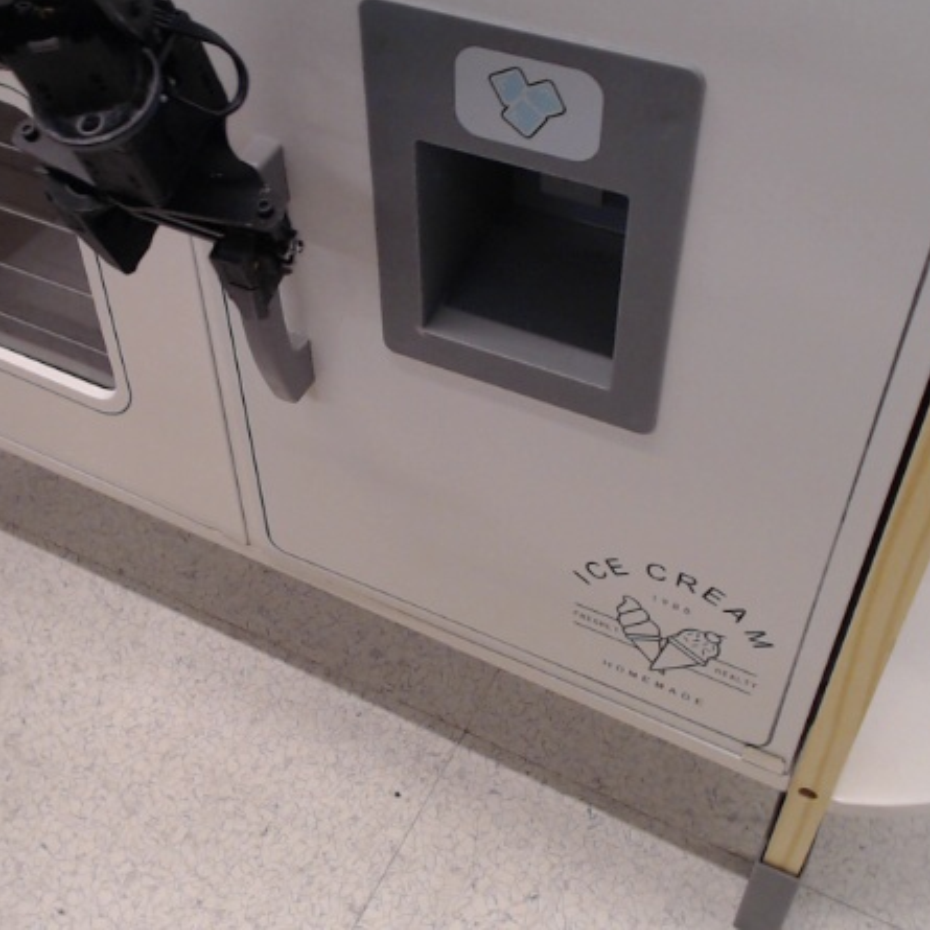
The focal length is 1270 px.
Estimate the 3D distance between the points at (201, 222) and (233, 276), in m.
0.021
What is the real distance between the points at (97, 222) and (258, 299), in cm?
6.4
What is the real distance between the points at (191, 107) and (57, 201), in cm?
6.9
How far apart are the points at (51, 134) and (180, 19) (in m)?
0.054
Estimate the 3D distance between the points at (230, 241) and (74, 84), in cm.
7.9
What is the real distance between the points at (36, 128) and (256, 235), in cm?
8.6
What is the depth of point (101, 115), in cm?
37.1
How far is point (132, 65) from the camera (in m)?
0.367
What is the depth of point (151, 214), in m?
0.438
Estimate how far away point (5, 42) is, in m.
0.342
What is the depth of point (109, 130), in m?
0.368
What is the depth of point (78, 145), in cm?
36.9
